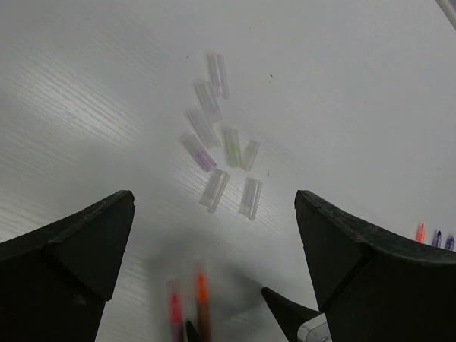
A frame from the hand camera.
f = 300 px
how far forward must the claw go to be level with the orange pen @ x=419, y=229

roughly 12 cm

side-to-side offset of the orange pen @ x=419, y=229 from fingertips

right: 30 cm

